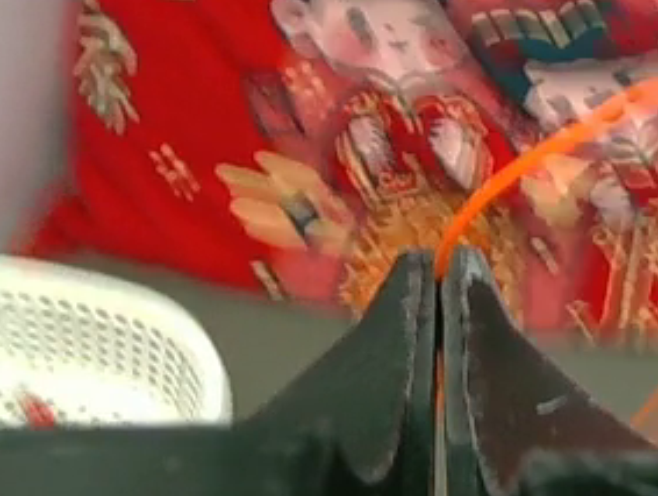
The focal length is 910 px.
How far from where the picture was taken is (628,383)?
0.635 meters

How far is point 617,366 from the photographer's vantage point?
2.104 ft

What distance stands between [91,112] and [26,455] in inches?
24.94

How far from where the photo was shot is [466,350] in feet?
0.327

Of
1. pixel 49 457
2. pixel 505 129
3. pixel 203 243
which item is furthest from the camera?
pixel 203 243

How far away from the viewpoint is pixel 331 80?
577 millimetres

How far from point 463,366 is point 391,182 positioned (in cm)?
51.6

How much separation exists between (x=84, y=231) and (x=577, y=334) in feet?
1.184

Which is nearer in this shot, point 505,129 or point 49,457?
point 49,457

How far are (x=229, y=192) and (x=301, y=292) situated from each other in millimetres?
87

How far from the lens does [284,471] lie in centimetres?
3.5

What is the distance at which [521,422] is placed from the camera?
3.14 inches

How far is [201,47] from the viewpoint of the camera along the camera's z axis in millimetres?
595

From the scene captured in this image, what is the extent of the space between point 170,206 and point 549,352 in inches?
11.21

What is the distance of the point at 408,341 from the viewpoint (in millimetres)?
103

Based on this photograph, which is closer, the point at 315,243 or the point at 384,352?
the point at 384,352

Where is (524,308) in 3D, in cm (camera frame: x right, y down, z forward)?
(13.9, 4.3, 64.2)

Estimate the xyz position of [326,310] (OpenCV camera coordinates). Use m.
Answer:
(0.000, 0.043, 0.658)

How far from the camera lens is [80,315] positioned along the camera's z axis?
0.574m

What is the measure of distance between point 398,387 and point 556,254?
0.553 m

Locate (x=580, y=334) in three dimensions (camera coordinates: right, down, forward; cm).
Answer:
(18.3, 6.3, 65.4)

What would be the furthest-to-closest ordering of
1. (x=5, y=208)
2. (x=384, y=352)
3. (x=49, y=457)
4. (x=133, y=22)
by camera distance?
(x=5, y=208) → (x=133, y=22) → (x=384, y=352) → (x=49, y=457)

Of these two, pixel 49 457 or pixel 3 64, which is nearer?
pixel 49 457
